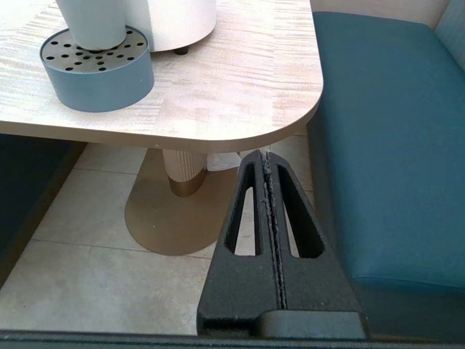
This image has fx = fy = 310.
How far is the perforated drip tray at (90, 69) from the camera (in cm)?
32.5
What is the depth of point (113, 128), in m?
0.335
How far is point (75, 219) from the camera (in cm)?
111.8
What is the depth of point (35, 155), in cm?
98.8
